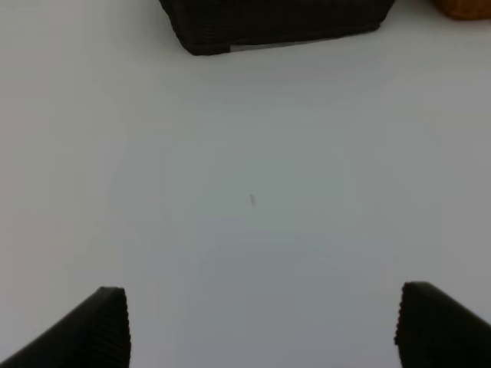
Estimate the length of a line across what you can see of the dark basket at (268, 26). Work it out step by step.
Actual size ≈ 23.7 cm
Edge pixels: (173, 27), (378, 27)
Size in the image = 378 − 173 = 205 px
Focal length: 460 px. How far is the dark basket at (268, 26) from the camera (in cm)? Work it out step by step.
Distance = focal length × actual size / size in the image = 460 × 23.7 / 205 = 53.2 cm
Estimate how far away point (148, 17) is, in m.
0.569
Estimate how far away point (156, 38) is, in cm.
54.9
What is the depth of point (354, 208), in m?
0.430
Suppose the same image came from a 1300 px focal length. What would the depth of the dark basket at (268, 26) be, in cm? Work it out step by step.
Distance = focal length × actual size / size in the image = 1300 × 23.7 / 205 = 150.3 cm
